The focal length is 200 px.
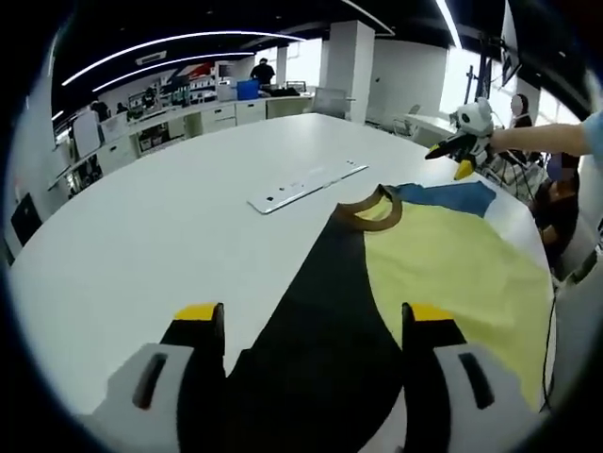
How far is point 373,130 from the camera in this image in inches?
30.71

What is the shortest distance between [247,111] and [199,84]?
409.3cm

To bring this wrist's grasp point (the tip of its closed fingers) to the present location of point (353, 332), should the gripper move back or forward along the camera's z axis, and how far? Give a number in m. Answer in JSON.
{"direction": "forward", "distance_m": 0.031}

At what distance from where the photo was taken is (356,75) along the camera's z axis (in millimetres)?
3277

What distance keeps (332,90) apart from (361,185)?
8.901ft

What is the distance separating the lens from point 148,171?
410mm

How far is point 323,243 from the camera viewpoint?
9.31 inches

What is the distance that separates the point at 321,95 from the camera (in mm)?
2432

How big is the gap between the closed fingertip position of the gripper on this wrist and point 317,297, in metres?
0.07

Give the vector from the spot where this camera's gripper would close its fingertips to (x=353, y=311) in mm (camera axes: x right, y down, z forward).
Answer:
(43, 36, 48)

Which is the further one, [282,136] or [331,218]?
[282,136]

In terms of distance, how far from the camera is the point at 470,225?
27.8cm

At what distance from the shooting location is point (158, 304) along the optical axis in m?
0.16

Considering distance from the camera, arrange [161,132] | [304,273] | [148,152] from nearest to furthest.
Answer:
1. [304,273]
2. [148,152]
3. [161,132]

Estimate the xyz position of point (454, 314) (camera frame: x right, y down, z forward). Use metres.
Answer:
(0.159, 0.103, 0.159)

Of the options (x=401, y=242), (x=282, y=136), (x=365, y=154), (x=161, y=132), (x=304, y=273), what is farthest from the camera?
(x=161, y=132)

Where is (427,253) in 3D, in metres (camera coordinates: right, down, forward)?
(0.157, 0.043, 0.232)

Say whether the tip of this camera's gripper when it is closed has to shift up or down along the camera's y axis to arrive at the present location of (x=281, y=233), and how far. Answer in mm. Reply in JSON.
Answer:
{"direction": "up", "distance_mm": 34}

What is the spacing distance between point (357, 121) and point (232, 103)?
3.18 meters

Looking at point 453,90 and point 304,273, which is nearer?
point 304,273

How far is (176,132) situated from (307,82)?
3.59 meters

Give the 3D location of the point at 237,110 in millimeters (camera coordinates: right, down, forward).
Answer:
(-799, -1208, 1838)

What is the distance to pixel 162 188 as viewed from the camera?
339mm

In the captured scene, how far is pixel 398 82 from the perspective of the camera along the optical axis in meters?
3.62

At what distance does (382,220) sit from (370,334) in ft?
0.56

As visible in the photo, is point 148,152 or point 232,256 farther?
point 148,152

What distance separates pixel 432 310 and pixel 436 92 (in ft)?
16.70
